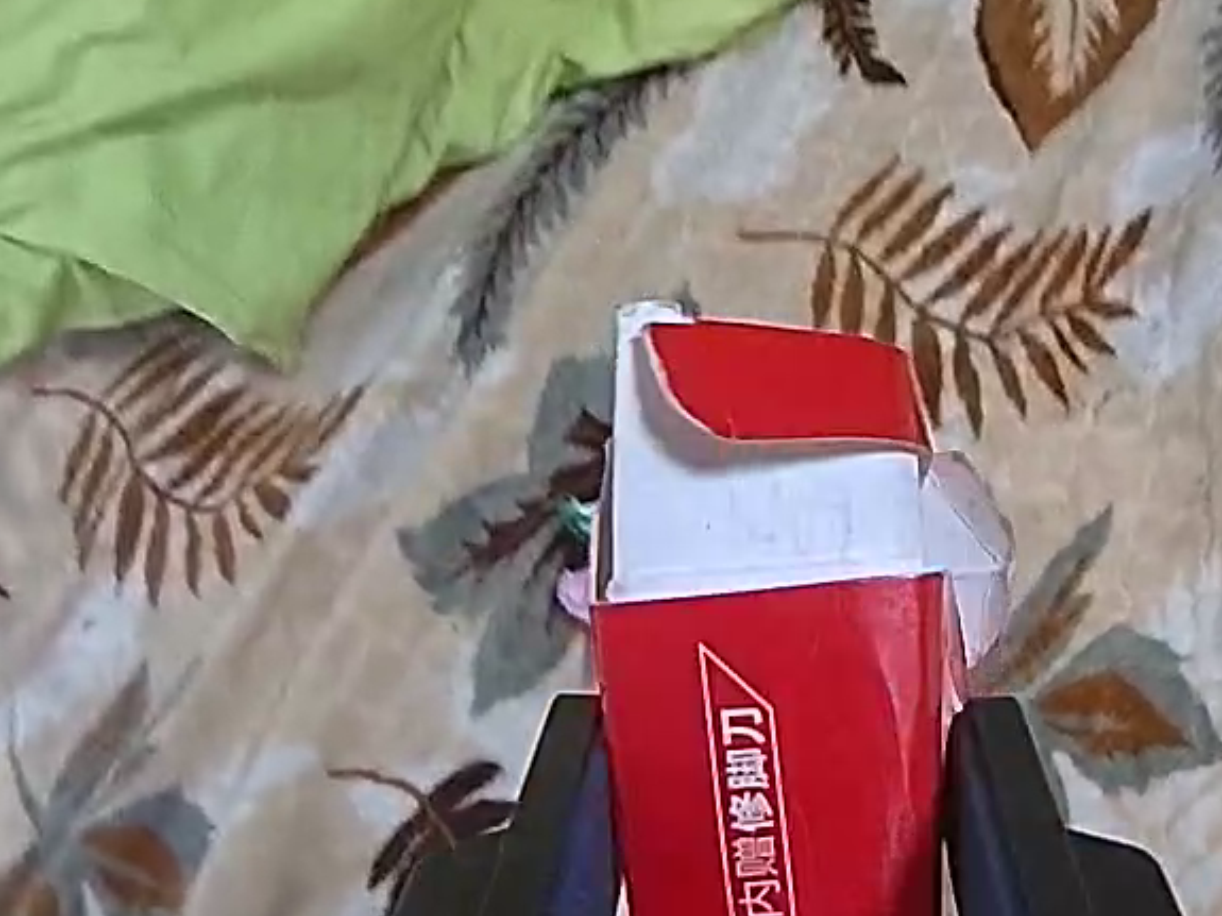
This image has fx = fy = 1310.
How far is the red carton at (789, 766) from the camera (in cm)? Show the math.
Actual span ≈ 2.9 cm
Opposite edges: (609, 753), (938, 777)
Apparent span = √((938 - 609)² + (777 - 753)²) = 330 px
Distance = focal length · actual span / apparent span = 1310 · 2.9 / 330 = 11.5 cm
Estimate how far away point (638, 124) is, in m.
0.629
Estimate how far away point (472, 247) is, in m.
0.590
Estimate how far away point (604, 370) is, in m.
0.543
